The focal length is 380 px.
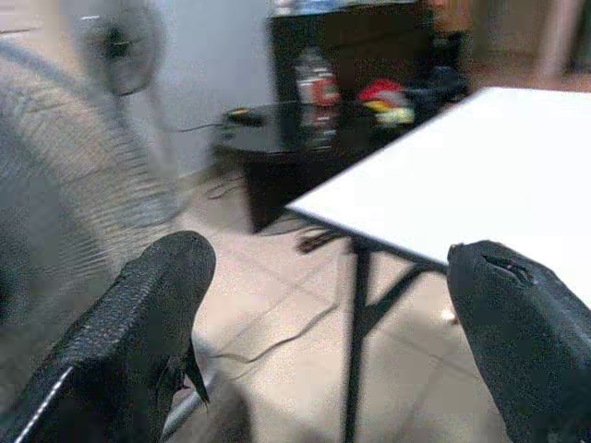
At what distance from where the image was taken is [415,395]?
2.914ft

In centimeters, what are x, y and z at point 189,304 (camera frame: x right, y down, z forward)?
(-2.4, 1.8, 8.3)

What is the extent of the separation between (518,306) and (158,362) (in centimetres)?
6.8

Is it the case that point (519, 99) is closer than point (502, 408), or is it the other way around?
point (502, 408)

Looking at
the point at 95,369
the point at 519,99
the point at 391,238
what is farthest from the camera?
the point at 519,99

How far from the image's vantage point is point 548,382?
62 millimetres

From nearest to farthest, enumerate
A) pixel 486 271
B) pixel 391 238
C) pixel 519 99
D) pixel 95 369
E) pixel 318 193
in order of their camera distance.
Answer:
pixel 95 369 < pixel 486 271 < pixel 391 238 < pixel 318 193 < pixel 519 99

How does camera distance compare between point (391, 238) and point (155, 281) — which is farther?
point (391, 238)

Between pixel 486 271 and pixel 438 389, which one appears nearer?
pixel 486 271

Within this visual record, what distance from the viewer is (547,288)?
0.225 feet

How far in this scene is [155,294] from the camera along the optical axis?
6.8cm

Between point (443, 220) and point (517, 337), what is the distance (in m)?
0.36

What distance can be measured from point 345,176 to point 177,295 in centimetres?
45.5

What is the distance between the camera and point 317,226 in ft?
1.48

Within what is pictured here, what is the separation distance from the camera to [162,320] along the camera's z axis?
69 millimetres

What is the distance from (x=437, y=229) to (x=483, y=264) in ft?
1.09

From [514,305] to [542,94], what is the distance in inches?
36.87

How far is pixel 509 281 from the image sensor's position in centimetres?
7.3

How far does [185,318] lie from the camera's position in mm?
79

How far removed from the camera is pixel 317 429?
85.3 centimetres

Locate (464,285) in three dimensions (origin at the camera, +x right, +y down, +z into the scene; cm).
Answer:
(4.0, 1.5, 9.0)

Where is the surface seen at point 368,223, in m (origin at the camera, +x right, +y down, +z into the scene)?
(0.078, 0.002, 0.417)
